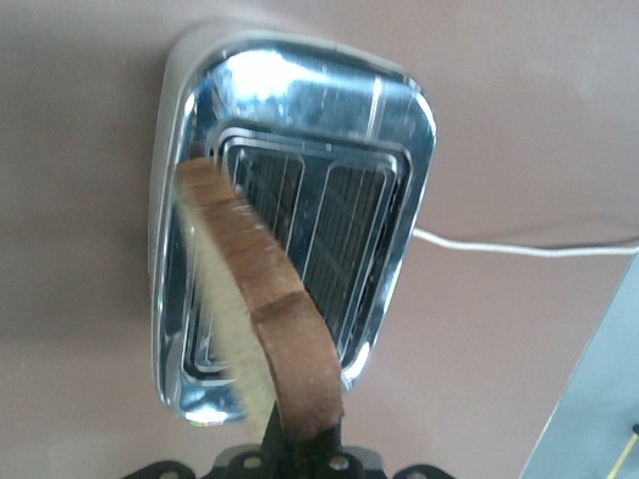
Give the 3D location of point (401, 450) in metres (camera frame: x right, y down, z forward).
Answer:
(0.124, 0.318, 0.695)

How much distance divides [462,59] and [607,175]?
28.2 cm

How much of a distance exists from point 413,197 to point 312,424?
0.193 metres

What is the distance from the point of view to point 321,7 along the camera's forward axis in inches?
16.09

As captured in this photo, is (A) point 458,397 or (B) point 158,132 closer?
(B) point 158,132

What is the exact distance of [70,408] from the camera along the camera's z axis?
0.489 m

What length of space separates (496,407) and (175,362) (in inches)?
23.76

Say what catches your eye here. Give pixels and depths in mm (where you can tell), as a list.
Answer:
- toaster (303,120): 252 mm
- bread (260,309): 141 mm
- white power cord (538,252)

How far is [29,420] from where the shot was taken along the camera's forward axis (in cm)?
48.0

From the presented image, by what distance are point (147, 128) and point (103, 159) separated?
0.146ft

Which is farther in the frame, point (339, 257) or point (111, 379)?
point (111, 379)

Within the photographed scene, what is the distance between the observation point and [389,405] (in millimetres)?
644

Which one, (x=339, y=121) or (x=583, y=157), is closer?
(x=339, y=121)

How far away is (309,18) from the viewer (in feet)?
1.341

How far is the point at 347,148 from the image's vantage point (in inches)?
10.49

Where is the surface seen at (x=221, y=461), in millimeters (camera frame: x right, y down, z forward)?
(-27, 61, 130)

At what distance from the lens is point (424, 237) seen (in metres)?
0.544

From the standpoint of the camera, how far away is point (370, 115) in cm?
26.2
